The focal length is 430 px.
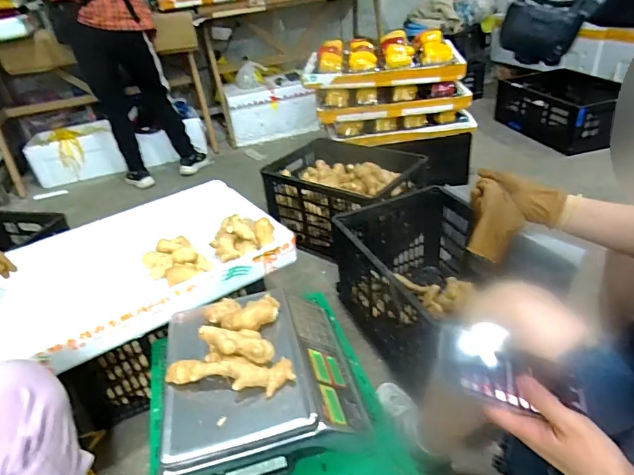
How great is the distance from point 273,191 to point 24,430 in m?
1.141

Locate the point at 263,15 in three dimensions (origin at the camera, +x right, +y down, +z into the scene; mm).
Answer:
(-316, -1318, 2523)

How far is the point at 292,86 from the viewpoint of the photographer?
2.641 metres

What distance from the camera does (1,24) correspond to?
1.864m

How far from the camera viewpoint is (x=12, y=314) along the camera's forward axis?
837mm

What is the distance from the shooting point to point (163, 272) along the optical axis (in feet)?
3.070

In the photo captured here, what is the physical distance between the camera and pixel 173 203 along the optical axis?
3.931 ft

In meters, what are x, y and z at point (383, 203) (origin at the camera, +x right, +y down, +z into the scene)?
(0.194, -0.098, 1.244)

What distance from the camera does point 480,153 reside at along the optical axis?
84.27 inches

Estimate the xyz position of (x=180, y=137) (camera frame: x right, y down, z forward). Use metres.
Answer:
(-0.750, -0.550, 2.327)

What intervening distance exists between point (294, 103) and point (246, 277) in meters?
1.966

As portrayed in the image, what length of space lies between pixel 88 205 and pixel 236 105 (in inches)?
39.75

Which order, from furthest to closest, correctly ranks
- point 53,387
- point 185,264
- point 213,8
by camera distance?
point 213,8 → point 185,264 → point 53,387

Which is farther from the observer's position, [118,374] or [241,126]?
[241,126]

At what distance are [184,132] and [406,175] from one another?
1445 millimetres

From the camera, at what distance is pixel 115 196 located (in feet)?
7.217

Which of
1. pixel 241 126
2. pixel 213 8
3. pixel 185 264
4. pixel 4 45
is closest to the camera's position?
pixel 185 264

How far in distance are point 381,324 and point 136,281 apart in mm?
624

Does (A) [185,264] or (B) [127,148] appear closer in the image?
(A) [185,264]

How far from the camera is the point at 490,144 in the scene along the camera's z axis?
2.089 metres

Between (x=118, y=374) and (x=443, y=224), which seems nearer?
(x=118, y=374)

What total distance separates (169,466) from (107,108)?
2.102 metres

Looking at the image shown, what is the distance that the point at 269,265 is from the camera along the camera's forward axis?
0.948m
